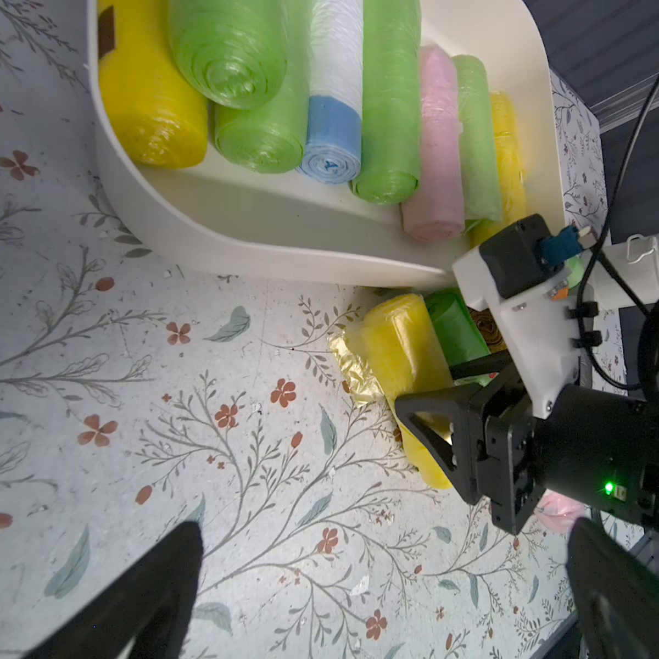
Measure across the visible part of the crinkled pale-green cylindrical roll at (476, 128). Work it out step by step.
Actual size ≈ 13.9 cm
Opposite edges: (470, 55), (484, 220)
Size in pixels = √((484 − 470)² + (220 − 55)²) = 166 px
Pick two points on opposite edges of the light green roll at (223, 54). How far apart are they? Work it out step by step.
Actual size ≈ 4.6 cm
Opposite edges: (172, 54), (286, 54)
Size in pixels = 286 − 172 = 114 px
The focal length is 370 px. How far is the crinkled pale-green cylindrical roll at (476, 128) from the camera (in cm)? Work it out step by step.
Distance from the camera = focal length × actual size ÷ size in pixels = 370 × 13.9 ÷ 166 = 31.0 cm
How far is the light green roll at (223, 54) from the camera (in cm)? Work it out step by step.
Distance from the camera = focal length × actual size ÷ size in pixels = 370 × 4.6 ÷ 114 = 14.9 cm
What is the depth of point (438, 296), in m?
0.292
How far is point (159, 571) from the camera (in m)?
0.077
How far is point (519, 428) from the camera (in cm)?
17.3
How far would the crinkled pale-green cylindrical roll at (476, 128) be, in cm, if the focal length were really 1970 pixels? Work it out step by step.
Distance from the camera = focal length × actual size ÷ size in pixels = 1970 × 13.9 ÷ 166 = 165.0 cm
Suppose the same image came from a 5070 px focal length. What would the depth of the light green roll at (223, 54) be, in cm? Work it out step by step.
Distance from the camera = focal length × actual size ÷ size in pixels = 5070 × 4.6 ÷ 114 = 204.6 cm
